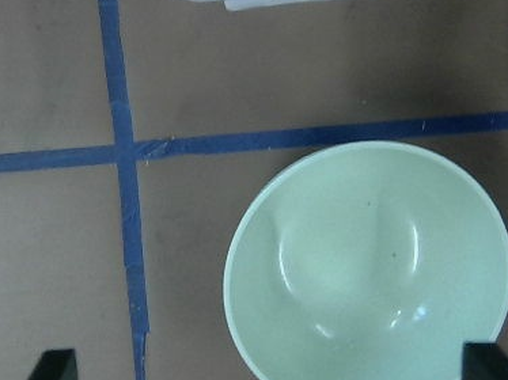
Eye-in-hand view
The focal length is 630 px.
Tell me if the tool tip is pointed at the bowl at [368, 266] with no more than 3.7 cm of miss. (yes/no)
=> No
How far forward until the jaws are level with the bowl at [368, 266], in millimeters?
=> 184 mm
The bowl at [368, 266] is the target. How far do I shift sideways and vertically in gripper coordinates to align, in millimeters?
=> Right: 70 mm, then down: 37 mm
